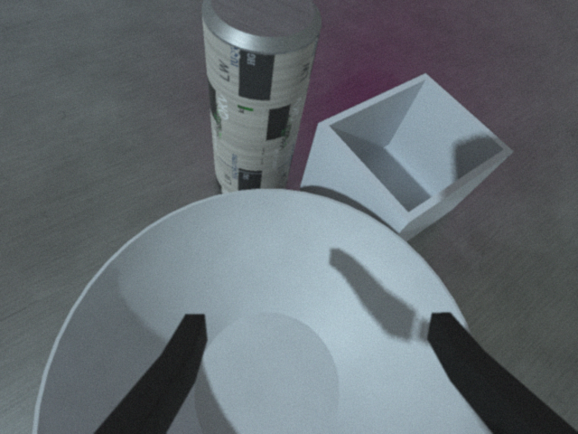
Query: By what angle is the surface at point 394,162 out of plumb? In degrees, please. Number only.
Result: 90
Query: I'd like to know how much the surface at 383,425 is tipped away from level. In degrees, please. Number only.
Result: 45
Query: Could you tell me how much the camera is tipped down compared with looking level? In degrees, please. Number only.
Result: 60
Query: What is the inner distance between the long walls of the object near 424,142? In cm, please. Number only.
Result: 6.8
